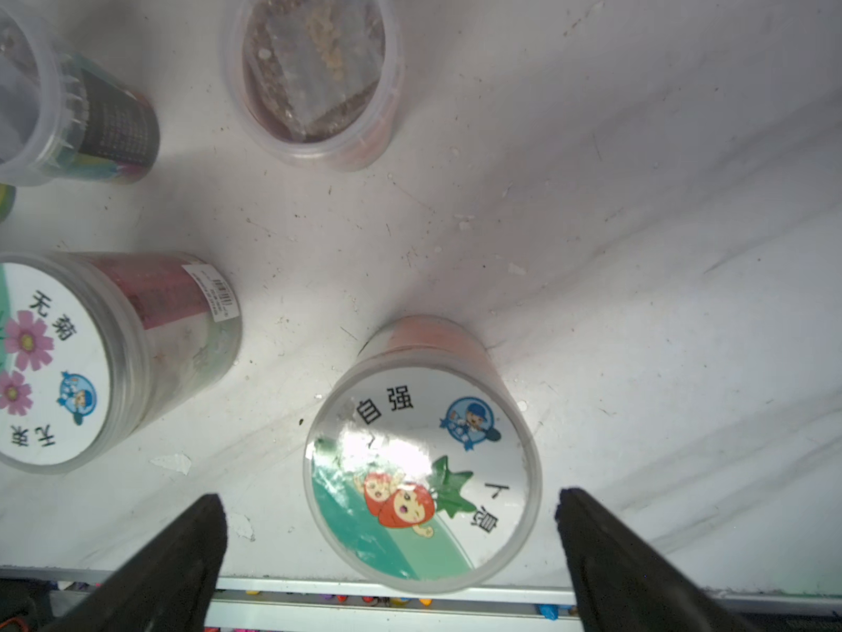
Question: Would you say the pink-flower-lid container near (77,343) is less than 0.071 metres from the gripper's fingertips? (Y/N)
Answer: N.

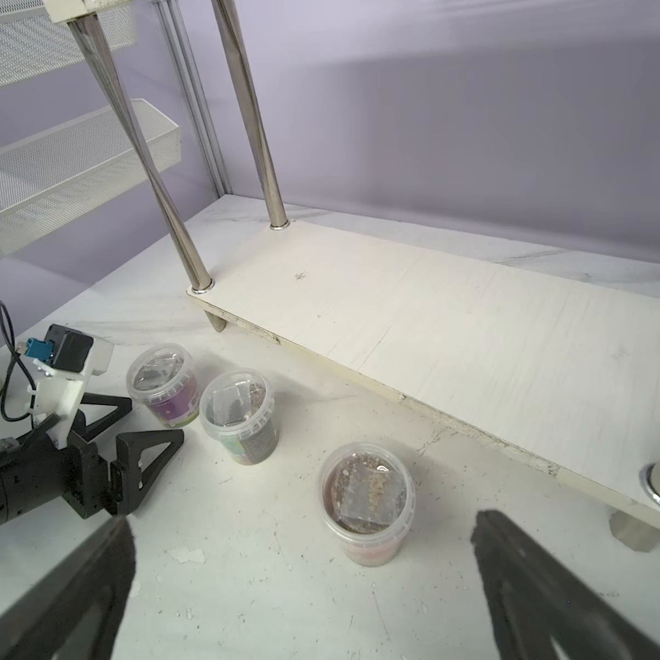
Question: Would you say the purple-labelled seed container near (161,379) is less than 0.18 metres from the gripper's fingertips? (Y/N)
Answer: N.

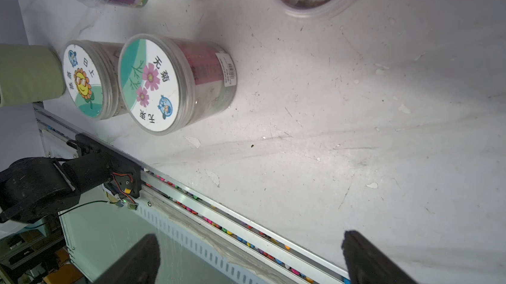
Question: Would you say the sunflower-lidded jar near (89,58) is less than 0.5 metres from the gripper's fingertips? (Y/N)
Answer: Y.

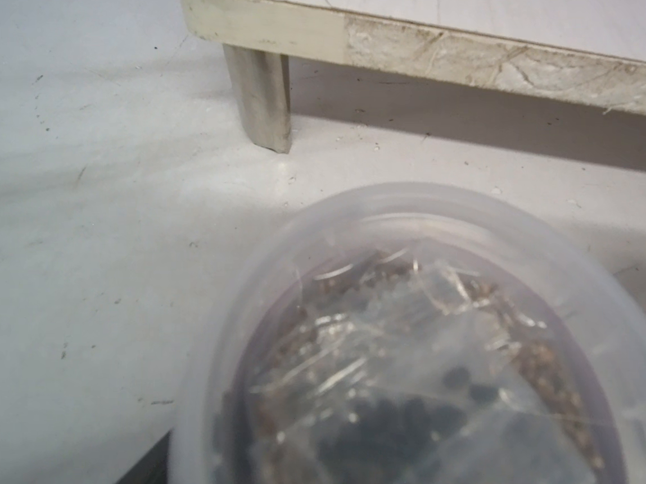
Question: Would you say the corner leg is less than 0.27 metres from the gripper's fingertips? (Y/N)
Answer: Y.

